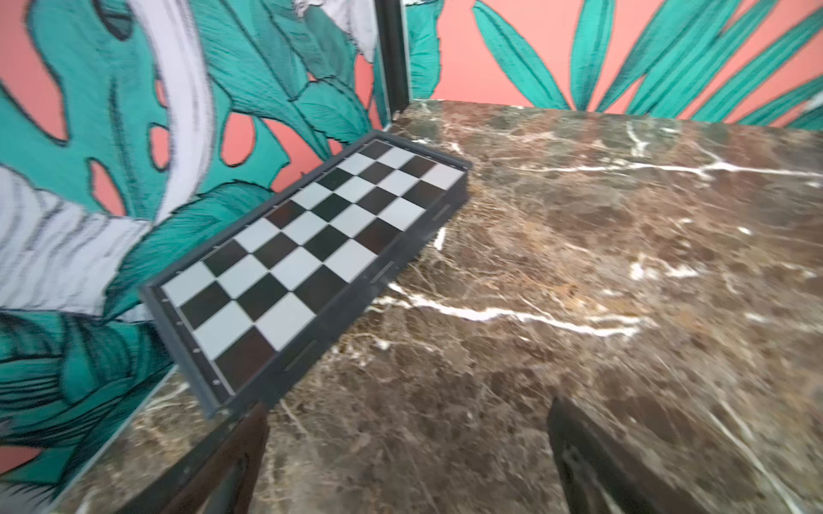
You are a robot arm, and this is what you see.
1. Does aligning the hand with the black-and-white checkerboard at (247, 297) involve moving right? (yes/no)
No
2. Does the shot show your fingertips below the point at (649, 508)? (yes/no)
No
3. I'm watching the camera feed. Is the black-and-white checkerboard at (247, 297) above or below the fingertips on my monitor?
Above
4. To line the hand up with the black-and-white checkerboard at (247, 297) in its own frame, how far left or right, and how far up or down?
4.1 inches to the left; 0.9 inches down
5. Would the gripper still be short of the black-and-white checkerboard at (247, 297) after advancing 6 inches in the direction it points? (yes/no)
No
